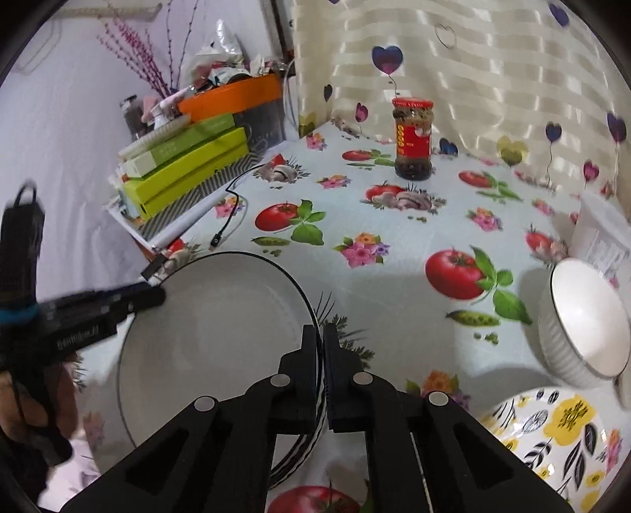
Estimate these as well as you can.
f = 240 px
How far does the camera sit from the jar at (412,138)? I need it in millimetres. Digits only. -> 310
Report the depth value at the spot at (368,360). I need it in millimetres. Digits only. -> 177
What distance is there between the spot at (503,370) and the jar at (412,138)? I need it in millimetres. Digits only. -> 327
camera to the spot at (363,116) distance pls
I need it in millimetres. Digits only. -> 473
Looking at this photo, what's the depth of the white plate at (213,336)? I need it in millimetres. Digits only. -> 161
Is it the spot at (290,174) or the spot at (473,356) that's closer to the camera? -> spot at (473,356)
